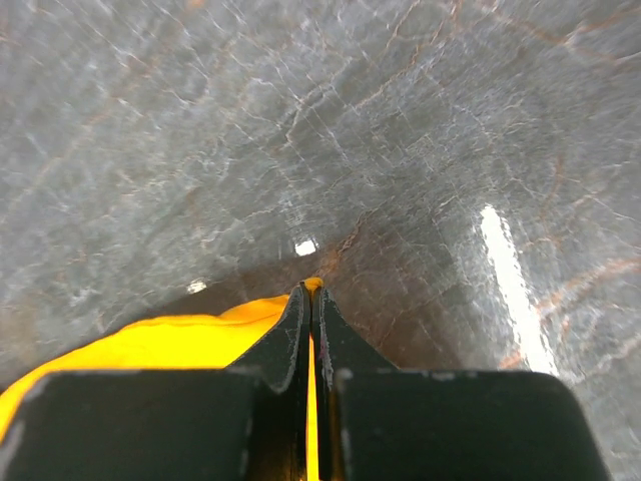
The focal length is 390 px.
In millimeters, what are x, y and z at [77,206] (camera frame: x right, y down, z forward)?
(-175, -25, 282)

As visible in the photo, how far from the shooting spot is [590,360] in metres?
0.20

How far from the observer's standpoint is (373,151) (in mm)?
207

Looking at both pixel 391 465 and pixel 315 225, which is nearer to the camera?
pixel 391 465

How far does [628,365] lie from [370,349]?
0.18 metres

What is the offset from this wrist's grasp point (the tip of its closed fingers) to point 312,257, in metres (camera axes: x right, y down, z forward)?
(-0.001, -0.012, 0.082)

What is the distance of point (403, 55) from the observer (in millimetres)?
193

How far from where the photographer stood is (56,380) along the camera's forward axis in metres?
0.03

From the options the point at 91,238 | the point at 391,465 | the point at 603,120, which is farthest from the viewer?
the point at 91,238

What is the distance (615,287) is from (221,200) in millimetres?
215

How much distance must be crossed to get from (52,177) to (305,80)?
20.5cm

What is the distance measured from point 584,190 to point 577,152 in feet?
0.06

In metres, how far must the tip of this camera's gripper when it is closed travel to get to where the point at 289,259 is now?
0.09

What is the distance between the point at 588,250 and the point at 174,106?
240 mm

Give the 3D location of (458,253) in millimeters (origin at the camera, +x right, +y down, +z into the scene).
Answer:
(73, 6, 204)

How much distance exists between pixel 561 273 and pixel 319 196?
0.13m

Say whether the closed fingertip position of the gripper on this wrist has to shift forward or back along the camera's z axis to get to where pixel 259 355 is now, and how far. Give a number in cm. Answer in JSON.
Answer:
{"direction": "back", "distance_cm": 6.5}

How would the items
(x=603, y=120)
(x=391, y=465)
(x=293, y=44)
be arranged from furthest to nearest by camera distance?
(x=293, y=44), (x=603, y=120), (x=391, y=465)

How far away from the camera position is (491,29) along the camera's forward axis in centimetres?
17.9

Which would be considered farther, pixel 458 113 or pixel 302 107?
pixel 302 107

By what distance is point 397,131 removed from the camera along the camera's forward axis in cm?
20.1

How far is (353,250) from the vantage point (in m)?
0.22

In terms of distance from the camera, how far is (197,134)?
0.24 metres

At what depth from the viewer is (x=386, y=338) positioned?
8.94 inches

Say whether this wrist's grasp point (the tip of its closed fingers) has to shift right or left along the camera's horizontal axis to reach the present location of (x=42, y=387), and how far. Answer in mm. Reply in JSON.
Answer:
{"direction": "left", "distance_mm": 22}

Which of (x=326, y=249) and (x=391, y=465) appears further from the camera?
(x=326, y=249)

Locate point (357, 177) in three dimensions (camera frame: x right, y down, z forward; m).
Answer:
(0.021, -0.035, 0.213)
